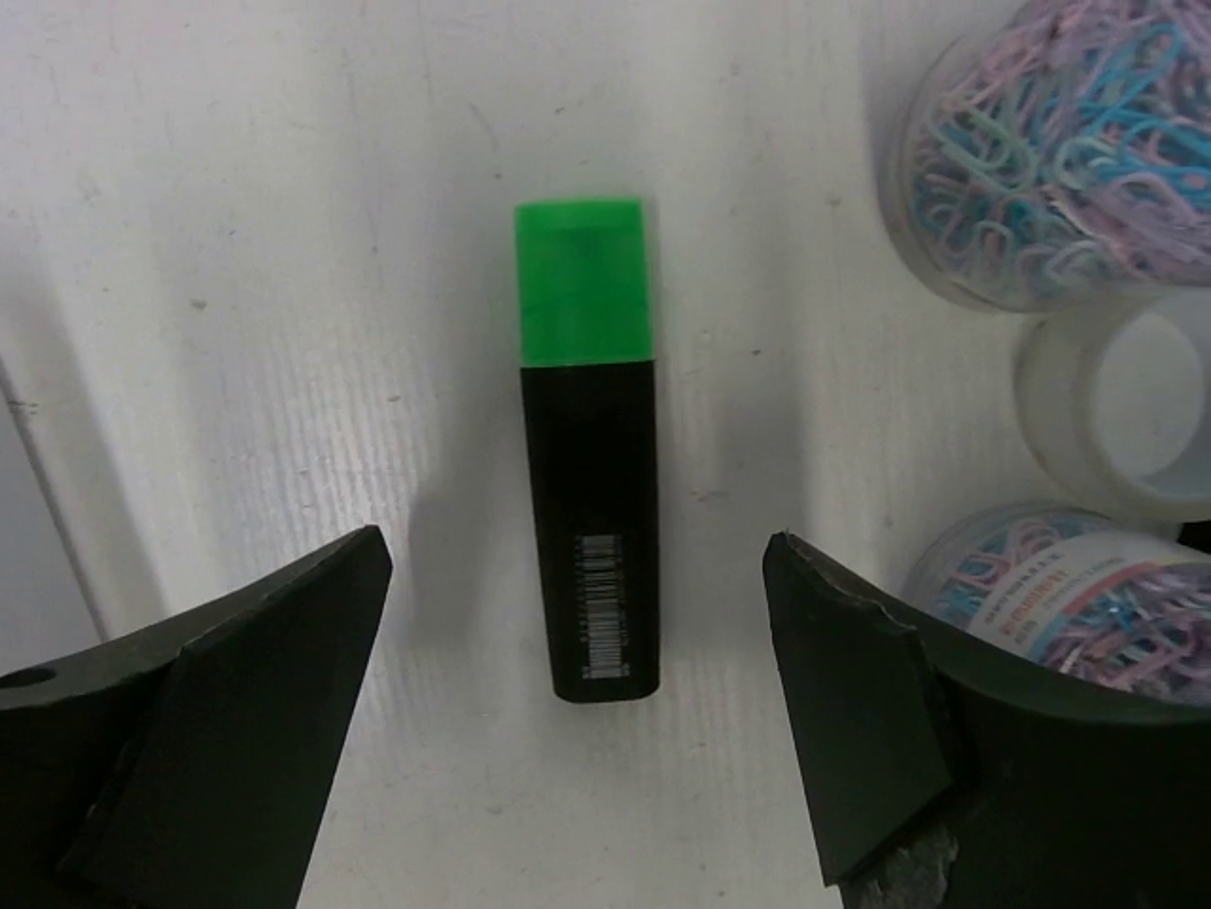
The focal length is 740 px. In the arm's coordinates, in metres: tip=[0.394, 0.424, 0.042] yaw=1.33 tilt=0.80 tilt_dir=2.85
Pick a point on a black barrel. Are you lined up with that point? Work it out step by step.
Black barrel: pixel (578, 569)
Spot straight below the gripper: (574, 546)
Gap right in the picture ≈ 0.001 m
Gap up in the picture ≈ -0.005 m
Picture right, in the arm's axes = (cos(yaw), sin(yaw)) = (cos(1.33), sin(1.33)) = (0.238, 0.971)
Picture up, in the arm's axes = (-sin(yaw), cos(yaw)) = (-0.971, 0.238)
Move = gap right × picture right + gap up × picture up = 0.001 × (0.238, 0.971) + (-0.005) × (-0.971, 0.238) = (0.005, 0.000) m
Goal = tip + move = (0.394, 0.424) + (0.005, 0.000) = (0.399, 0.424) m
Distance to move = √(0.005² + 0.000²) = 0.005 m
Lined up (within 0.02 m)? 0.005 < 0.02, so yes
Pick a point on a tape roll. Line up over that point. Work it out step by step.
Tape roll: pixel (1126, 408)
Spot straight below the gripper: (574, 546)
Gap right in the picture ≈ 0.125 m
Gap up in the picture ≈ 0.030 m
Picture right, in the arm's axes = (cos(yaw), sin(yaw)) = (cos(1.33), sin(1.33)) = (0.238, 0.971)
Picture up, in the arm's axes = (-sin(yaw), cos(yaw)) = (-0.971, 0.238)
Move = gap right × picture right + gap up × picture up = 0.125 × (0.238, 0.971) + 0.030 × (-0.971, 0.238) = (0.001, 0.129) m
Goal = tip + move = (0.394, 0.424) + (0.001, 0.129) = (0.395, 0.553) m
Distance to move = √(0.001² + 0.129²) = 0.129 m
Lined up already (within 0.02 m)? 0.129 ≥ 0.02, so no
